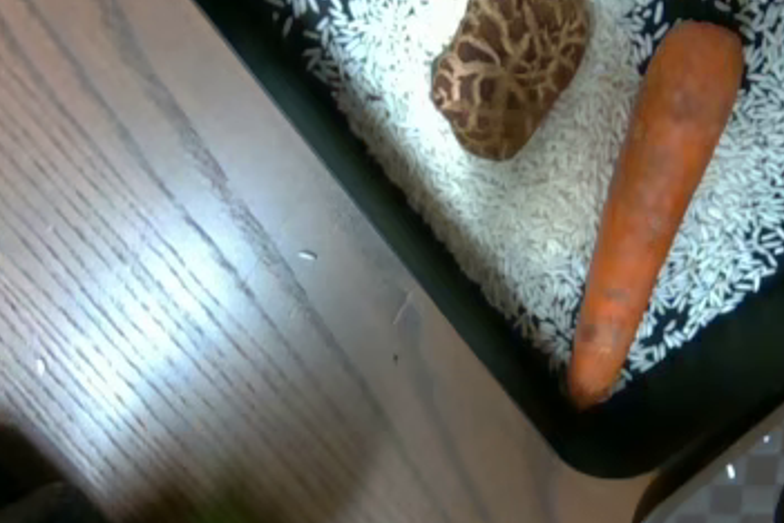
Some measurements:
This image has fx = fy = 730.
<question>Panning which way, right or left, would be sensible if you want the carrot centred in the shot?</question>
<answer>Right.</answer>
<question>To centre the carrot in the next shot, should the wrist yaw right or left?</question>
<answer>Right.</answer>
